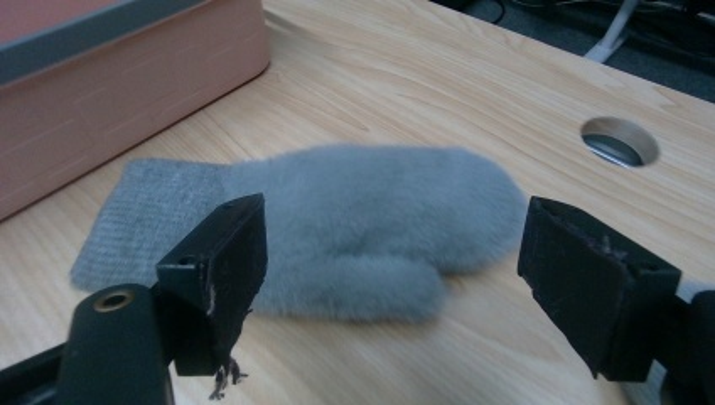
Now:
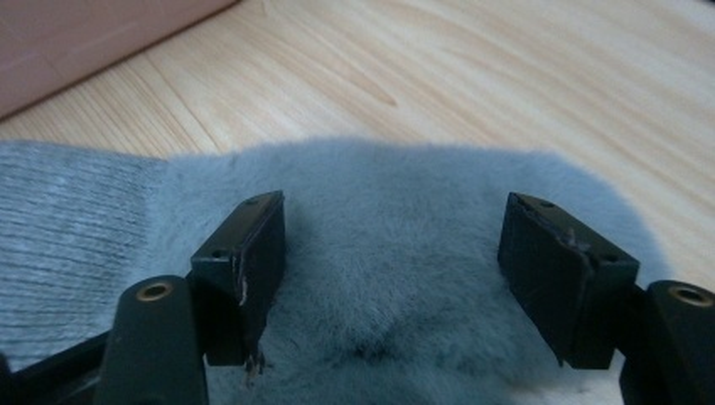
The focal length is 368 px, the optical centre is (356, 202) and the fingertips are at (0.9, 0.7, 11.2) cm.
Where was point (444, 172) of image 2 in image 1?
[396, 164]
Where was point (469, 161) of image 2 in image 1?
[408, 155]
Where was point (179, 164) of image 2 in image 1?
[239, 165]
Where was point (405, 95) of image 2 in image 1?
[374, 124]
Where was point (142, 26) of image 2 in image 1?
[203, 93]
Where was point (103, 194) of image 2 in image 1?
[201, 181]
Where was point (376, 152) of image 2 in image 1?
[356, 155]
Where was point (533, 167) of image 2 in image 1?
[447, 155]
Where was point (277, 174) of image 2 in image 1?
[297, 165]
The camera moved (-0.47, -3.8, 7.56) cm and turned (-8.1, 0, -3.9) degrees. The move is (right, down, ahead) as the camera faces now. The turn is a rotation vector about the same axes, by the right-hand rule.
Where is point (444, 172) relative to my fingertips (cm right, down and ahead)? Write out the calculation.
In image 1: (396, 164)
Lens distortion: small
Corrected for the turn = (396, 164) rotated by (8.1, 0, 3.9) degrees = (401, 113)
Disparity in y = 113 - 172 = -59 px
Pixels from centre = 113 - 202 = -89 px
Depth = (focal length * move down - pixels from centre * move ahead) / disparity = (368 * (-3.8) - (-89) * 7.56) / (-59) = (-1398.4 - (-672.84)) / (-59) = -725.56 / (-59) = 12.3 cm
Right of the camera = (x - centre x) * depth / focal length = (444 - 356) * 12.3 / 368 = 2.9 cm
Down from the camera = (y - centre y) * depth / focal length = (172 - 202) * 12.3 / 368 = -1.0 cm
Offset = (right, down, depth) - fingertips = (2.9, -1.0, 12.3) - (0.9, 0.7, 11.2) = (2.0, -1.7, 1.1) cm
If I closed now, would that point be between the fingertips? no
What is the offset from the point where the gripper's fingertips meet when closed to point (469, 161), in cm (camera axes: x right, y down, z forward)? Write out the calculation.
In image 1: (408, 155)
Lens distortion: small
Corrected for the turn = (408, 155) rotated by (8.1, 0, 3.9) degrees = (414, 105)
Disparity in y = 105 - 161 = -56 px
Pixels from centre = 105 - 202 = -97 px
Depth = (focal length * move down - pixels from centre * move ahead) / disparity = (368 * (-3.8) - (-97) * 7.56) / (-56) = (-1398.4 - (-733.32)) / (-56) = -665.08 / (-56) = 11.9 cm
Right of the camera = (x - centre x) * depth / focal length = (469 - 356) * 11.9 / 368 = 3.7 cm
Down from the camera = (y - centre y) * depth / focal length = (161 - 202) * 11.9 / 368 = -1.3 cm
Offset = (right, down, depth) - fingertips = (3.7, -1.3, 11.9) - (0.9, 0.7, 11.2) = (2.8, -2.0, 0.7) cm
If I closed now, would that point be between the fingertips? maybe
